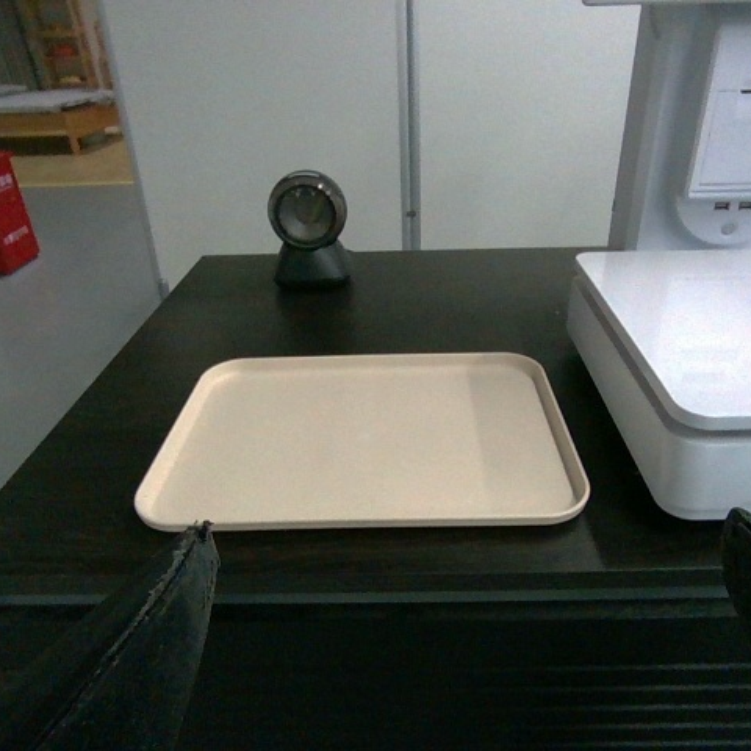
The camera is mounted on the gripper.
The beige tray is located 0.39 meters from the end effector's fingertips.
